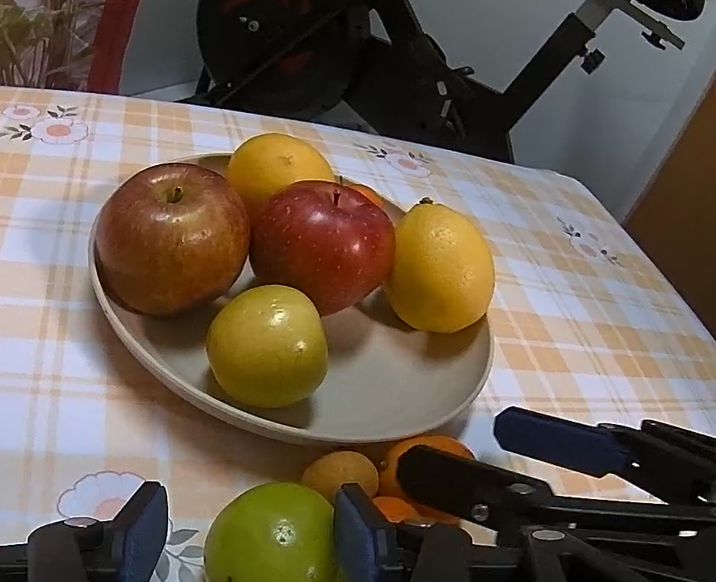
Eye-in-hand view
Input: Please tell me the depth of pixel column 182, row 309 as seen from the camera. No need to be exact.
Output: 23cm.
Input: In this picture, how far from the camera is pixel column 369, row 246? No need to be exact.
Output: 26cm.
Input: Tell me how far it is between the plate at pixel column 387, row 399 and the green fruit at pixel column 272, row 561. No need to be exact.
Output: 13cm.
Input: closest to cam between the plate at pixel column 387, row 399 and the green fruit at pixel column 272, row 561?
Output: The green fruit.
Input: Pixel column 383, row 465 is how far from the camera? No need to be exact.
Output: 21cm.
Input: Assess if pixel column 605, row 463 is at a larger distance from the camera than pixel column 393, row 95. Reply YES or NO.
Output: NO.
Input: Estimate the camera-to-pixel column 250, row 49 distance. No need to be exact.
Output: 134cm.
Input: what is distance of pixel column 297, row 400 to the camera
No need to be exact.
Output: 22cm.
